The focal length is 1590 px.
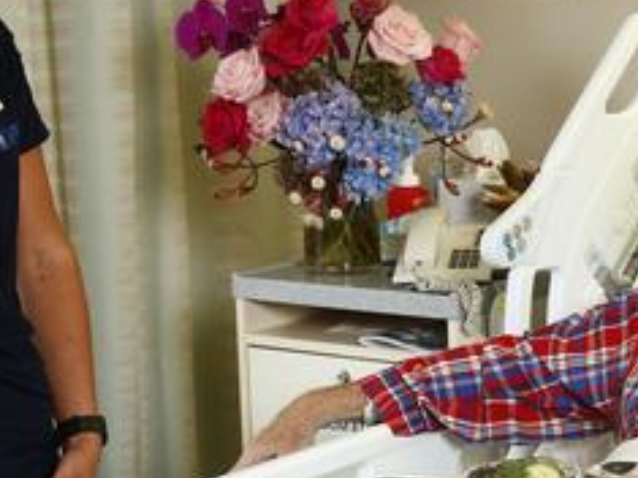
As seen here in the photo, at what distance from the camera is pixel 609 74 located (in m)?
2.08

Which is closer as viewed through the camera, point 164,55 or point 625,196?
point 625,196

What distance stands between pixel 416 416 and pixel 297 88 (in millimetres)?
763

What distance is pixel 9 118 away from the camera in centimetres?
186

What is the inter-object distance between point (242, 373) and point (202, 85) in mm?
629

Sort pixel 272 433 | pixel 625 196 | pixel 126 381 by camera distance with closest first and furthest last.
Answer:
1. pixel 272 433
2. pixel 625 196
3. pixel 126 381

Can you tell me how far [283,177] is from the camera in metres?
2.52

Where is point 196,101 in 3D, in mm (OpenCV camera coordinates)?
(-223, -252, 2944)

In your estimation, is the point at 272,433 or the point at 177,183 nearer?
the point at 272,433

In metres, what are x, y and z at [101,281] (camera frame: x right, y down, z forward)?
(-0.36, 0.07, 2.73)

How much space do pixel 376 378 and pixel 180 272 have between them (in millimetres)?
1127

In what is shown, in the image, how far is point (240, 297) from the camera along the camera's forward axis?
8.40 ft

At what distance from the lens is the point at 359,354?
2.40 meters

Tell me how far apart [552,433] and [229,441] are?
128cm

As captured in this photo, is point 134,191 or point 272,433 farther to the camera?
point 134,191

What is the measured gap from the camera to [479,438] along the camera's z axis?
188 centimetres

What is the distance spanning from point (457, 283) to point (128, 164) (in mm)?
697

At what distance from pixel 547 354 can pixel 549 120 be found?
109 centimetres

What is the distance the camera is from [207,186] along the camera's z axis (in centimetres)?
298

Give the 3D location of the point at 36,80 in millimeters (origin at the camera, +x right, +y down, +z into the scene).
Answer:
(-465, -264, 2678)

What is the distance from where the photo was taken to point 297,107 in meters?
2.41

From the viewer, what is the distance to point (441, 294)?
2.31 meters

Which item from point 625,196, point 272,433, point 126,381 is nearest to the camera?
point 272,433
